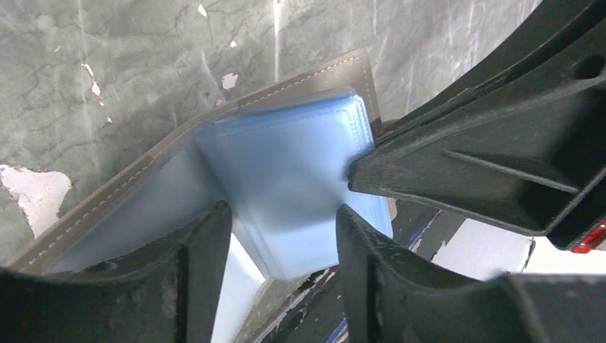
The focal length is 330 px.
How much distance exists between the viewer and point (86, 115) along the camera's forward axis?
0.355 feet

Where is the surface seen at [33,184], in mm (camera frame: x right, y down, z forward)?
(-86, 4, 103)

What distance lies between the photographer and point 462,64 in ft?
0.974

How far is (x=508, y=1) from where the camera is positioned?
33.7 centimetres

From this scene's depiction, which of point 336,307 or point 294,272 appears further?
point 336,307

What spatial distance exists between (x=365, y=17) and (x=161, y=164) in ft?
0.471

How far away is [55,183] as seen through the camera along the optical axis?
10.7cm

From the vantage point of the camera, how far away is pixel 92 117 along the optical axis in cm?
11.0

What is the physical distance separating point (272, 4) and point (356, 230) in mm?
107

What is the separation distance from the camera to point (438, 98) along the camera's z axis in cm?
12.5

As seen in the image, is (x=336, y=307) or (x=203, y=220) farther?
(x=336, y=307)

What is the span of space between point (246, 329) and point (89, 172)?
123mm

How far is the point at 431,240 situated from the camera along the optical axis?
328 millimetres

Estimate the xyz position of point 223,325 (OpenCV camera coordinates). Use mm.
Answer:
(-39, 75, 160)

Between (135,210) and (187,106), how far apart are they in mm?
45

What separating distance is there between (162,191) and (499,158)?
0.125 meters

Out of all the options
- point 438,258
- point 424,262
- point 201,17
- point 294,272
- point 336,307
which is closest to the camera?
point 424,262

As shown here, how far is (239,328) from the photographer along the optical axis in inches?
6.96

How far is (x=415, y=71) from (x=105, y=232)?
0.222 metres

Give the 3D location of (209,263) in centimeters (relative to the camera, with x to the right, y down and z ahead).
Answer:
(-3.2, 3.1, 11.2)

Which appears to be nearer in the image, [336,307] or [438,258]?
[336,307]

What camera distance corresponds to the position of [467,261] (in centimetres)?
44.1

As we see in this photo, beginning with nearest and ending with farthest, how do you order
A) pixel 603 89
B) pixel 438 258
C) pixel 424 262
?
pixel 424 262
pixel 603 89
pixel 438 258
